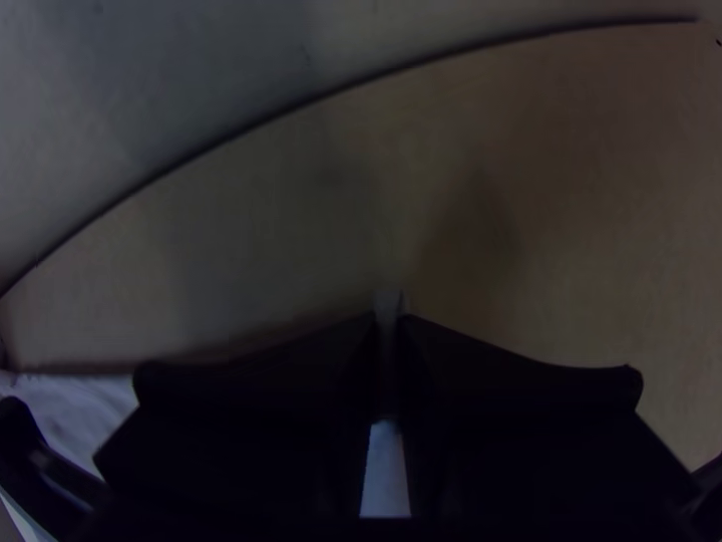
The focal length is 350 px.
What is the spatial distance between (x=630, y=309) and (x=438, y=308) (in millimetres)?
82

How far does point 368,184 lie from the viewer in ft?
0.439

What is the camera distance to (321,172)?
13.8 cm

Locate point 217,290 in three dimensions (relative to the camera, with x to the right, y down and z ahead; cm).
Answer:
(-6.3, 1.0, 14.3)

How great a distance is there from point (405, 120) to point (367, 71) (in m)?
0.038

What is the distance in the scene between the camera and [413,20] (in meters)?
0.120

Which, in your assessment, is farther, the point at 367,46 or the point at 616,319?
the point at 367,46

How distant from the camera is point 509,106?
12.5 centimetres

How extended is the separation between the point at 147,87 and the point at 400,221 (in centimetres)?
12.5

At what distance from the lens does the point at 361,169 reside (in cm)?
13.5

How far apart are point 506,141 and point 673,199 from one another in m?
0.088

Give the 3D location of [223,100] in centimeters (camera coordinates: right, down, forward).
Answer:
(-6.7, -7.8, 14.0)

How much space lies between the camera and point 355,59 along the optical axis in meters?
0.138

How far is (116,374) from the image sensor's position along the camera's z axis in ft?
0.501

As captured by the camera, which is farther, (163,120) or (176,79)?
(163,120)

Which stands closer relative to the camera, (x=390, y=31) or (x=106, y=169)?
(x=390, y=31)

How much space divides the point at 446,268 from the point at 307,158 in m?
0.074

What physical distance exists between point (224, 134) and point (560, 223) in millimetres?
163

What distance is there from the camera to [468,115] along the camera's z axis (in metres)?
0.128

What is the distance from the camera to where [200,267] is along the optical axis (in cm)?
14.5

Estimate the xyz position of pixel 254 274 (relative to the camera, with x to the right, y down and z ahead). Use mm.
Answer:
(-45, 2, 140)
